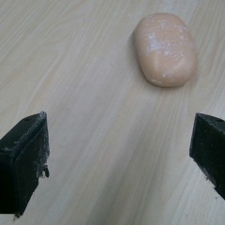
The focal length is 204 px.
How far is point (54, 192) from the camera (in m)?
0.17
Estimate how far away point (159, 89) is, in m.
0.21
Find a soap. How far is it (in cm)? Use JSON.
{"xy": [164, 50], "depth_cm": 19.5}
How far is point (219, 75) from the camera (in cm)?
20.9
